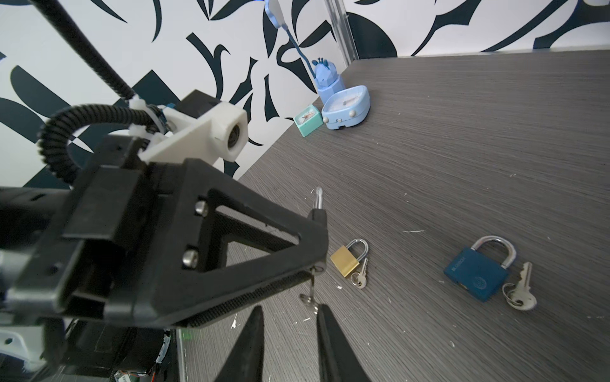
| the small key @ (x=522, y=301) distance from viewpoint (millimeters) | 187 |
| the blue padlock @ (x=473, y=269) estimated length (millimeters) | 64 |
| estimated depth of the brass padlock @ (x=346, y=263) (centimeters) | 28.4 |
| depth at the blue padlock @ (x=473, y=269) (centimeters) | 20.9 |
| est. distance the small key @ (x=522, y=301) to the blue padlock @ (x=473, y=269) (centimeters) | 3.7 |
